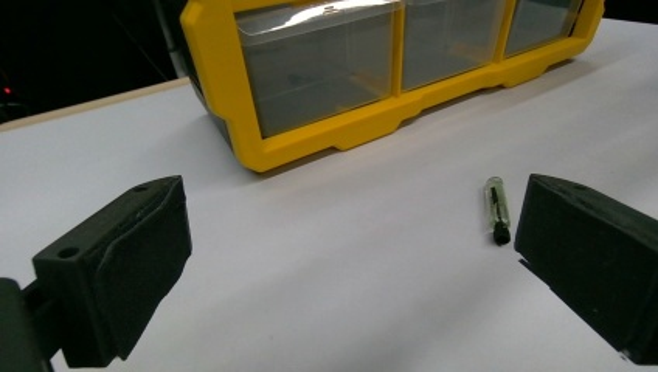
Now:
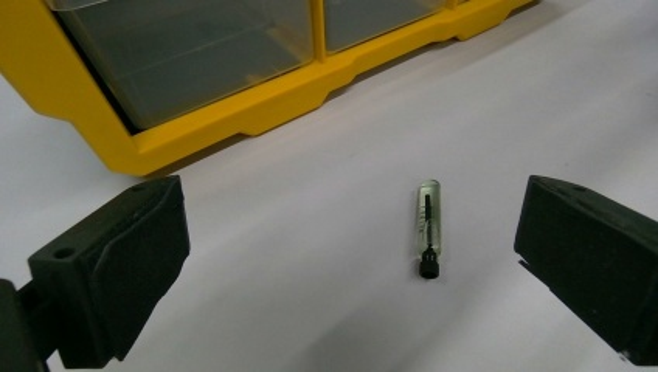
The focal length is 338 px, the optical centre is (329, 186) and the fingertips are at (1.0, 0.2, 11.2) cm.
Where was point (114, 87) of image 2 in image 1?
[257, 105]
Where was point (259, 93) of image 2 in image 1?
[349, 117]
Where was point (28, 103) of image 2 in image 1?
[211, 104]
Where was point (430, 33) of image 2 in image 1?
[481, 80]
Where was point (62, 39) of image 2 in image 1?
[243, 64]
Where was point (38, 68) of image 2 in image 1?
[224, 82]
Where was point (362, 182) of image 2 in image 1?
[435, 181]
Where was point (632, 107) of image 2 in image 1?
out of view
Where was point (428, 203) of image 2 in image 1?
[494, 193]
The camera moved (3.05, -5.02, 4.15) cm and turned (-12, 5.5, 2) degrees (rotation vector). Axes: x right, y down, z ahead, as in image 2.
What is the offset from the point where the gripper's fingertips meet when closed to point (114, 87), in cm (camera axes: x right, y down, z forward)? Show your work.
Match in image 1: (257, 105)
Lens distortion: small
With the camera's turn undone = (257, 105) rotated by (12, -5.5, -2) degrees = (211, 25)
Disparity in x = 211 - 114 = 97 px
Pixels from centre = 211 - 329 = -118 px
Depth = (focal length * move right - pixels from centre * move ahead) / disparity = (338 * 3.05 - (-118) * 4.15) / 97 = (1030.9 - (-489.7)) / 97 = 1520.6 / 97 = 15.7 cm
Right of the camera = (x - centre x) * depth / focal length = (114 - 329) * 15.7 / 338 = -10.0 cm
Down from the camera = (y - centre y) * depth / focal length = (87 - 186) * 15.7 / 338 = -4.6 cm
From the fingertips = (right, down, depth) - fingertips = (-10.0, -4.6, 15.7) - (1.0, 0.2, 11.2) = (-11.0, -4.8, 4.5) cm
Between the fingers? no
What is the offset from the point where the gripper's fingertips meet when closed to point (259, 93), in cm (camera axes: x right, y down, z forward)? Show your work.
Match in image 1: (349, 117)
Lens distortion: small
With the camera's turn undone = (349, 117) rotated by (12, -5.5, -2) degrees = (313, 39)
Disparity in x = 313 - 259 = 54 px
Pixels from centre = 313 - 329 = -16 px
Depth = (focal length * move right - pixels from centre * move ahead) / disparity = (338 * 3.05 - (-16) * 4.15) / 54 = (1030.9 - (-66.4)) / 54 = 1097.3 / 54 = 20.3 cm
Right of the camera = (x - centre x) * depth / focal length = (259 - 329) * 20.3 / 338 = -4.2 cm
Down from the camera = (y - centre y) * depth / focal length = (93 - 186) * 20.3 / 338 = -5.6 cm
From the fingertips = (right, down, depth) - fingertips = (-4.2, -5.6, 20.3) - (1.0, 0.2, 11.2) = (-5.2, -5.8, 9.1) cm
Between the fingers? no
